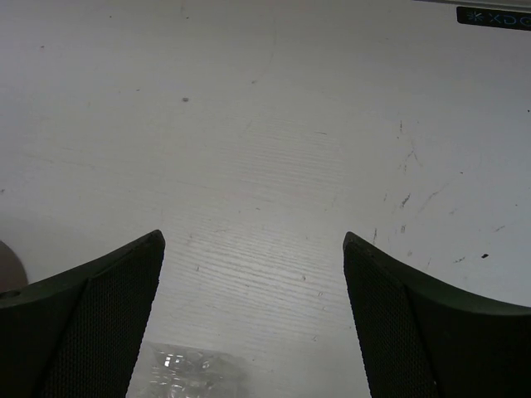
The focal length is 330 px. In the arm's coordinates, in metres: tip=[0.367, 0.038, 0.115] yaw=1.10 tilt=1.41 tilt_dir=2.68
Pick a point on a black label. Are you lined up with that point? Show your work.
Black label: pixel (494, 18)
Going straight down, the gripper lands at: (262, 295)
Error right in the picture ≈ 0.272 m
Error up in the picture ≈ 0.323 m
Picture right, in the arm's axes = (cos(yaw), sin(yaw)) = (cos(1.10), sin(1.10)) = (0.454, 0.891)
Picture up, in the arm's axes = (-sin(yaw), cos(yaw)) = (-0.891, 0.454)
Move = error right * picture right + error up * picture up = 0.272 * (0.454, 0.891) + 0.323 * (-0.891, 0.454) = (-0.164, 0.389) m
Goal = tip + move = (0.367, 0.038) + (-0.164, 0.389) = (0.203, 0.427) m
Length of the move = sqrt((-0.164)^2 + 0.389^2) = 0.422 m
Lined up (within 0.02 m)? 0.422 >= 0.02, so no
